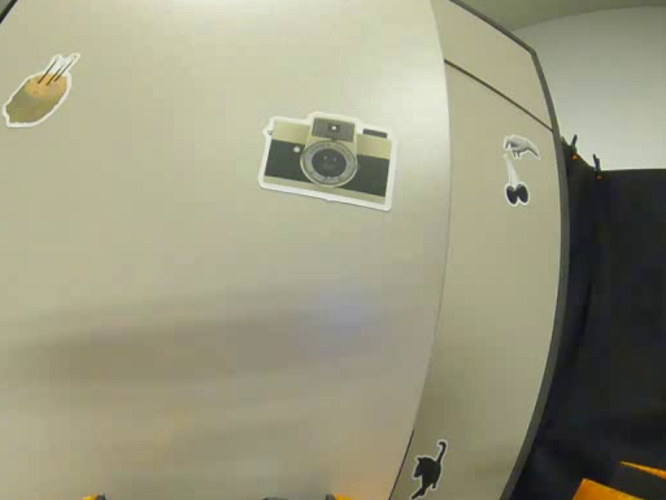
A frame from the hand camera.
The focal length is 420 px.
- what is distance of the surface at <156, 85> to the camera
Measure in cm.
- 14.2 centimeters
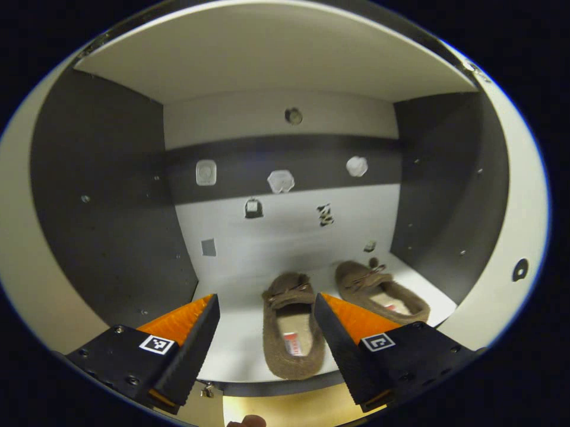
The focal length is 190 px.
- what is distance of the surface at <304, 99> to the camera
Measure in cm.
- 30.2 centimeters
